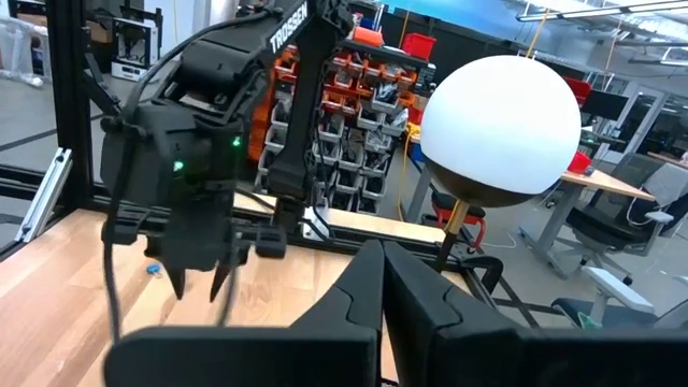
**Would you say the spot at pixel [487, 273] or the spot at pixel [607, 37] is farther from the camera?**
the spot at pixel [607, 37]

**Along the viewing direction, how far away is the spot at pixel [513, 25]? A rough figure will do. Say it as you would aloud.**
fifteen feet

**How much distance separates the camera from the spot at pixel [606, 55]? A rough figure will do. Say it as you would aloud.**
fifteen feet

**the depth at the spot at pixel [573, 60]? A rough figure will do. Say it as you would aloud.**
fifteen feet

